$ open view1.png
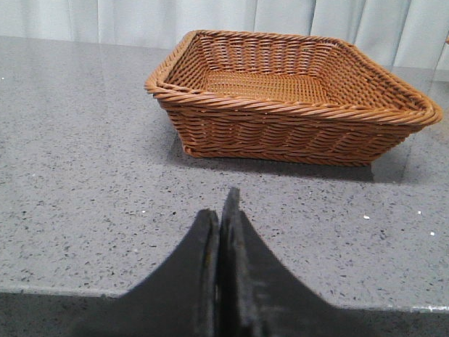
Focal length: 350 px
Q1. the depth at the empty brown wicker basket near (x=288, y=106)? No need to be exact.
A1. about 10 inches

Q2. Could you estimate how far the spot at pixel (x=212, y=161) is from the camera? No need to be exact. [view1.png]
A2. about 12 inches

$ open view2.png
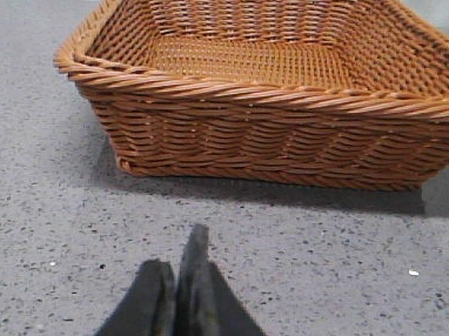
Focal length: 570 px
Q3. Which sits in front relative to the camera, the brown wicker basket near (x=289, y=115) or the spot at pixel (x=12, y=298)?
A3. the spot at pixel (x=12, y=298)

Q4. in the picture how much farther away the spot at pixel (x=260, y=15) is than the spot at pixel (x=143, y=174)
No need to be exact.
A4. about 10 inches

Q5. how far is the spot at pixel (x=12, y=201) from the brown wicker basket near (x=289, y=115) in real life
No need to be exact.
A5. about 6 inches

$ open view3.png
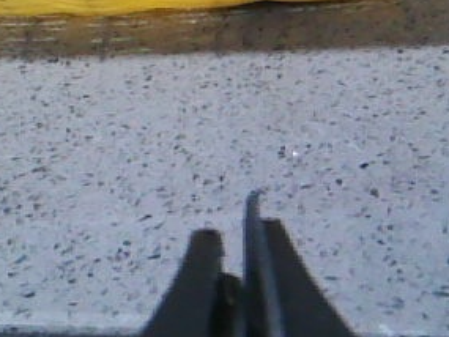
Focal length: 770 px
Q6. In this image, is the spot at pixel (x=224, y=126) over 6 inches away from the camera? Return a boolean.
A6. true

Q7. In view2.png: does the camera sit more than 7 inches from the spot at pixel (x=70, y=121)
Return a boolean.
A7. true

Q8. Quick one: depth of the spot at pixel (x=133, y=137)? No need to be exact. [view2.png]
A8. about 12 inches

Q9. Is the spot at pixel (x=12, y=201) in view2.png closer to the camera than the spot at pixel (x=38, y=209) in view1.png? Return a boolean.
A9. false

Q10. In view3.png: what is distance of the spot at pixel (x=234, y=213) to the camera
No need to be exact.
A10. about 8 inches

